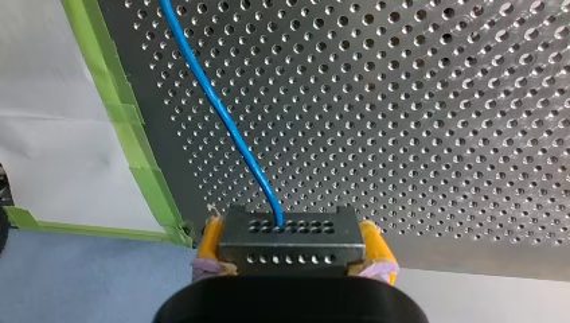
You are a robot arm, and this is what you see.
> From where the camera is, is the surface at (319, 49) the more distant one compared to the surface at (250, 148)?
No.
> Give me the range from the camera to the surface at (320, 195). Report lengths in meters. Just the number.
0.470
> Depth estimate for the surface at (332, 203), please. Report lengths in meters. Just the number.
0.471
